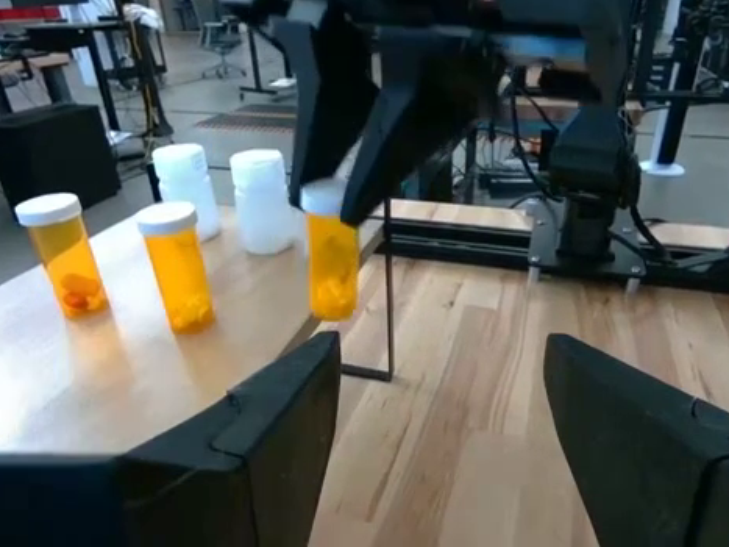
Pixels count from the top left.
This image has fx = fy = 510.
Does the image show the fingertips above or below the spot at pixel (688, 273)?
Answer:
Below.
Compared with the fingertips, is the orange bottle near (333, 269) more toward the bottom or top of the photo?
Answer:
Top.
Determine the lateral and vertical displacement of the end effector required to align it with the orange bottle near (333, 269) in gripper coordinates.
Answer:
Left by 0.045 m, down by 0.026 m.
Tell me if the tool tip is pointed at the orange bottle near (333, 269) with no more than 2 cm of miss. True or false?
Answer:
False.
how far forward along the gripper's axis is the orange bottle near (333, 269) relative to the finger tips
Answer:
0.128 m.
